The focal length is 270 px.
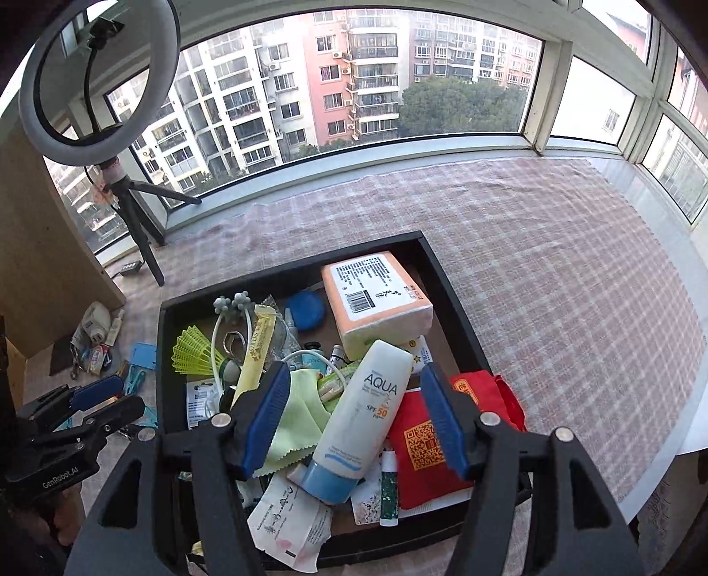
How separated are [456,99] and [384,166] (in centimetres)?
23.0

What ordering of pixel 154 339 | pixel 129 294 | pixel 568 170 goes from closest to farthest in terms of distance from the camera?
pixel 154 339 < pixel 129 294 < pixel 568 170

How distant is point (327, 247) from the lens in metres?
0.384

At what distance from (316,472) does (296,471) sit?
0.024m

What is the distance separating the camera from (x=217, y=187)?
1.460ft

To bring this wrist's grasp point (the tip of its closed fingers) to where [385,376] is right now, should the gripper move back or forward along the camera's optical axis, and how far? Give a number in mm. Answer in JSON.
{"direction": "forward", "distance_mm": 83}

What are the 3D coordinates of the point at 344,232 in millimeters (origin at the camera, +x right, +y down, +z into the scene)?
(-16, -92, 396)

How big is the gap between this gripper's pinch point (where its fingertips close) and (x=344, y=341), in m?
0.106

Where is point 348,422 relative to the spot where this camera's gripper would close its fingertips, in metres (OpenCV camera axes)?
(-0.007, 0.064, 0.071)

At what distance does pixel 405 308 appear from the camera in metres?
0.237

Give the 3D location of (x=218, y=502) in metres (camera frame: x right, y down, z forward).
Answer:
(-0.031, 0.047, 0.042)

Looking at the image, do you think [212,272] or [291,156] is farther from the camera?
[291,156]

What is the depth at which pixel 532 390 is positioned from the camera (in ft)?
0.857

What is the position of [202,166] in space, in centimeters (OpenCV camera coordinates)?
(-28.0, -23.6, 40.3)

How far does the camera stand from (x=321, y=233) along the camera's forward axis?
1.310 feet

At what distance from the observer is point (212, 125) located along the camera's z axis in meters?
0.349

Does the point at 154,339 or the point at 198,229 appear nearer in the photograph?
the point at 154,339

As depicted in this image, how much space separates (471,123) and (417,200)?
289 mm

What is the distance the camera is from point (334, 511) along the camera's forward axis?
0.680 ft

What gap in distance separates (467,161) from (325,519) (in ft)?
2.061

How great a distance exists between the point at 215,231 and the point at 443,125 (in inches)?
19.93

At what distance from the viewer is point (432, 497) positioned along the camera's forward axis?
0.175 metres

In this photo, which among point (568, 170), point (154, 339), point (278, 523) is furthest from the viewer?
point (568, 170)

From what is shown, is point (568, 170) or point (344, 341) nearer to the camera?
point (344, 341)

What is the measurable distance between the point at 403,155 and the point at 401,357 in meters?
0.418

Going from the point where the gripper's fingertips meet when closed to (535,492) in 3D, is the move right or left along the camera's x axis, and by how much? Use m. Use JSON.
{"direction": "right", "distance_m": 0.055}

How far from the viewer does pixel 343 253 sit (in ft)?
1.026
